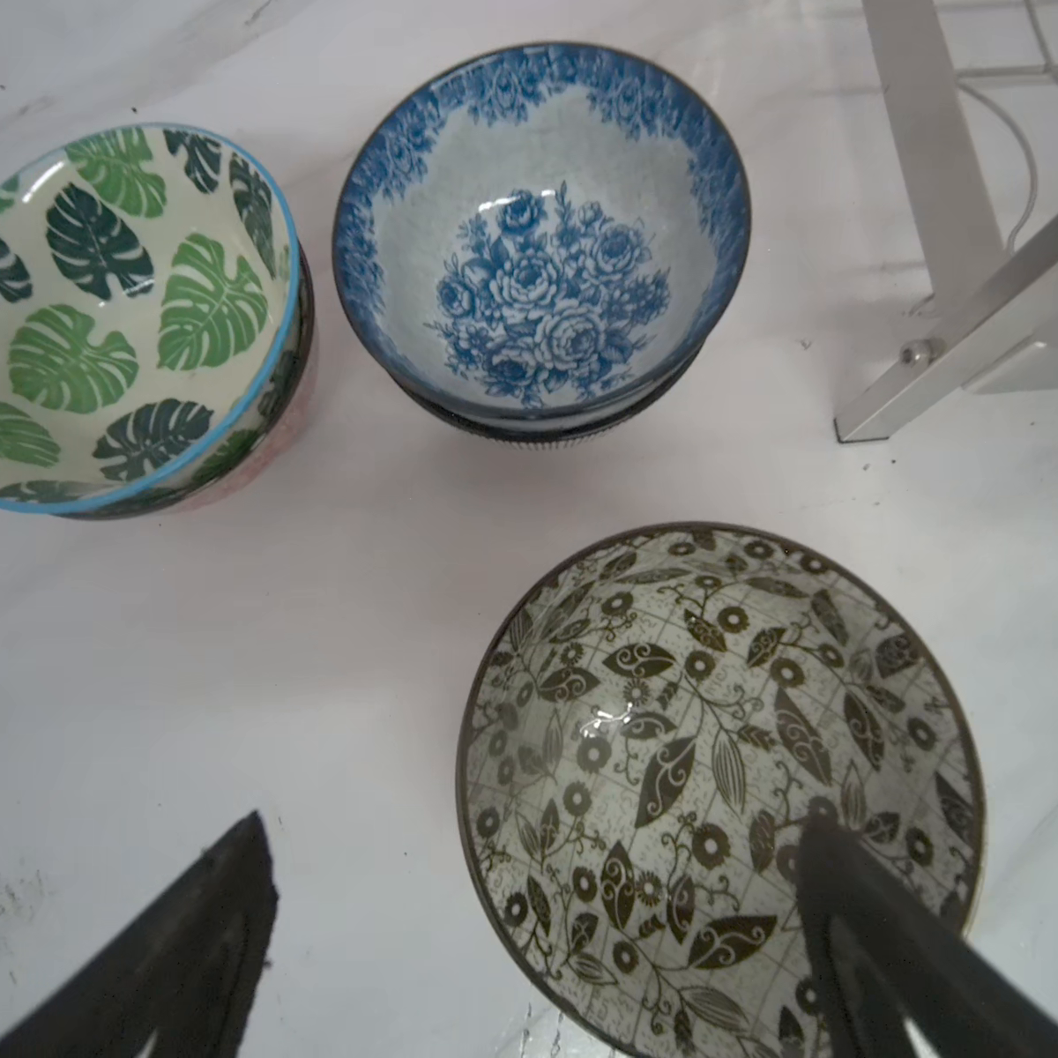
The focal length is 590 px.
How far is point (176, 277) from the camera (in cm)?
21.6
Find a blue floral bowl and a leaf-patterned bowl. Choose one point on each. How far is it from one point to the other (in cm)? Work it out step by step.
Blue floral bowl: at (540, 233), depth ~ 21.3 cm
Leaf-patterned bowl: at (106, 310), depth ~ 21.2 cm
Offset across the image ~ 15.7 cm
Depth offset = 21.3 - 21.2 = 0.1 cm
Straight-line distance = sqrt(offset across the image**2 + depth offset**2) = sqrt(15.7**2 + 0.1**2) = 15.7 cm
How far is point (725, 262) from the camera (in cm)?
16.2
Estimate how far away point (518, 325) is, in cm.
20.9
